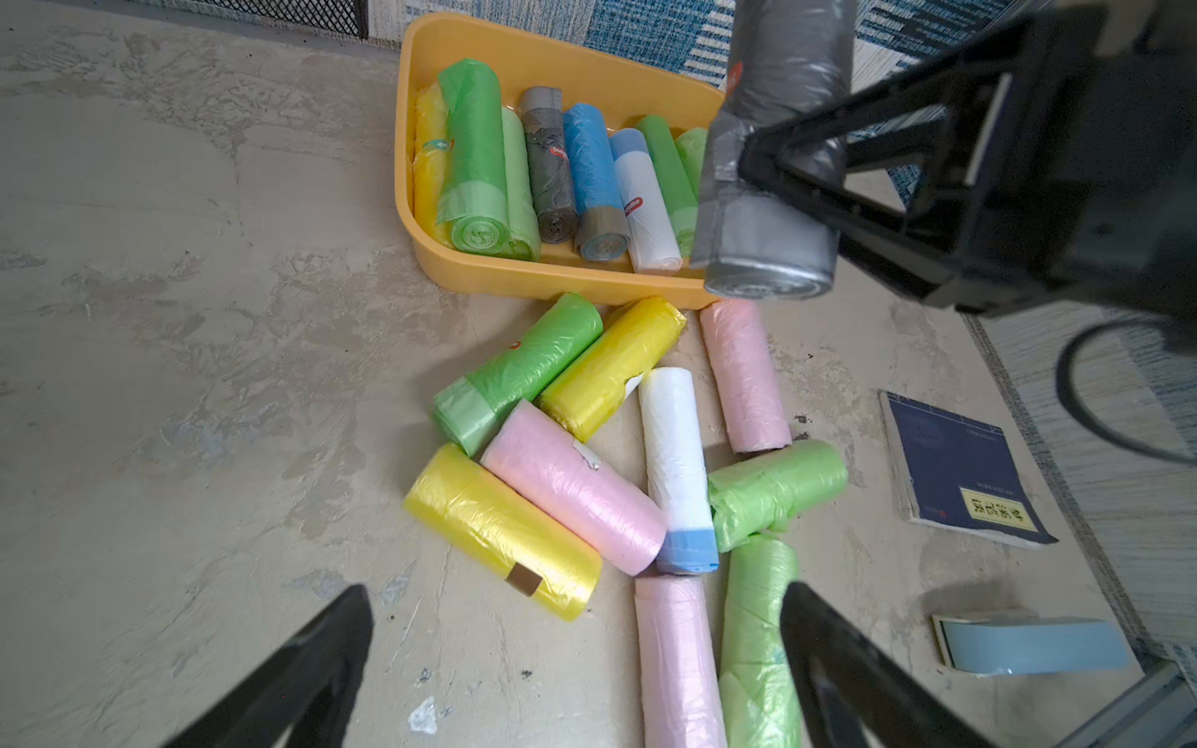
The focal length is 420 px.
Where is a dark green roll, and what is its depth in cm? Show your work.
Location: (471, 406)
Opposite edges: (445, 434), (588, 301)
Apparent size = √((588 − 445)² + (434 − 301)²) = 195 px
Actual size ≈ 14.4 cm
Distance from the camera = focal length × actual size / apparent size = 420 × 14.4 / 195 = 31.0 cm
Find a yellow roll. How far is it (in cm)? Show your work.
Location: (459, 500)
Opposite edges: (422, 471), (589, 596)
Apparent size = √((589 − 422)² + (596 − 471)²) = 209 px
Actual size ≈ 12.7 cm
Distance from the camera = focal length × actual size / apparent size = 420 × 12.7 / 209 = 25.5 cm
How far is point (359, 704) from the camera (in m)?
0.24
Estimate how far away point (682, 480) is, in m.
0.31
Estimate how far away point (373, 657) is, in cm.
24.9
